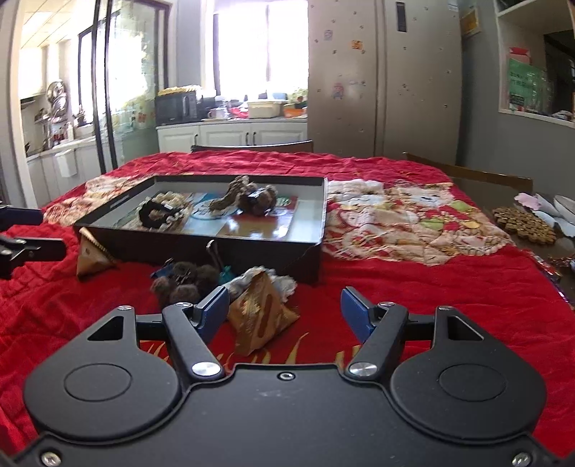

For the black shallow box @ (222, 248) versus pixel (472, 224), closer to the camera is the black shallow box @ (222, 248).
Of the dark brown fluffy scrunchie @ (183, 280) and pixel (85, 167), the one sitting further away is pixel (85, 167).
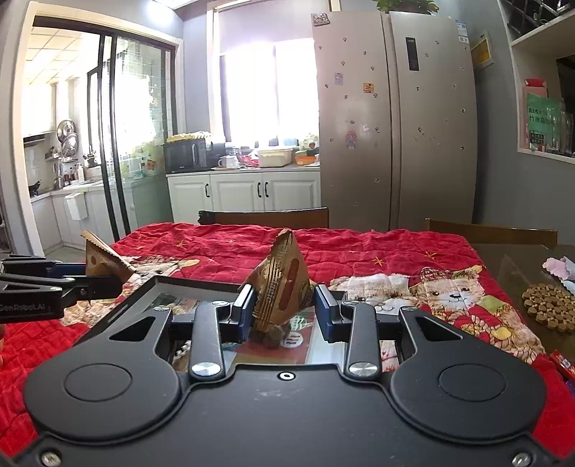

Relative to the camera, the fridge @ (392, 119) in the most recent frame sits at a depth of 125.3 cm.
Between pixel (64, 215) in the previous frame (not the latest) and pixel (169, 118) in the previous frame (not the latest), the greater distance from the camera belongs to pixel (169, 118) in the previous frame (not the latest).
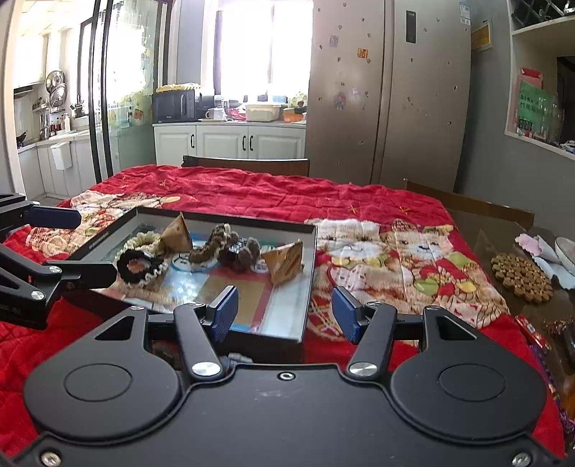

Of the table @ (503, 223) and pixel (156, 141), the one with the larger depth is pixel (156, 141).
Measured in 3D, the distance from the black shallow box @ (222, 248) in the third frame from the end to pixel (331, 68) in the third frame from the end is 141.4 cm.
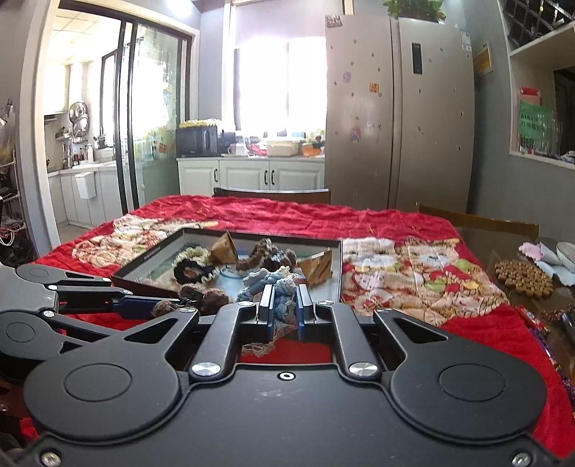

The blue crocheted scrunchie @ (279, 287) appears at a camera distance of 13.3 cm.
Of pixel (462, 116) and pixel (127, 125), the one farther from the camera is pixel (127, 125).
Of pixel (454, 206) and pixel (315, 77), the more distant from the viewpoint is pixel (315, 77).
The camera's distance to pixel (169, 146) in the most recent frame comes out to 230.5 cm.
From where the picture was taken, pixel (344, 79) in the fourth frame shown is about 135.0 cm away.
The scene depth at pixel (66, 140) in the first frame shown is 260.5 cm.
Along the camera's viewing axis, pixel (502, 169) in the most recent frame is 101.8 cm out.
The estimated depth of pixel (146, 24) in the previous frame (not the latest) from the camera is 167.0 cm.
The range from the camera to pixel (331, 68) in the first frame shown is 128.6 cm.
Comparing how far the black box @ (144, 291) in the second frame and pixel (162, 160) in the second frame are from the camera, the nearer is the black box @ (144, 291) in the second frame.
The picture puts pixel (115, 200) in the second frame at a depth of 177.5 cm.
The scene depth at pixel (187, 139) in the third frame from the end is 201.0 cm.
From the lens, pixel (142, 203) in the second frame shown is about 209.3 cm away.
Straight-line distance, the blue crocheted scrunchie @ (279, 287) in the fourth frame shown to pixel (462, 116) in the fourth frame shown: 163.2 cm.
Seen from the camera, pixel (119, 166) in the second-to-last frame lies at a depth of 186.8 cm.
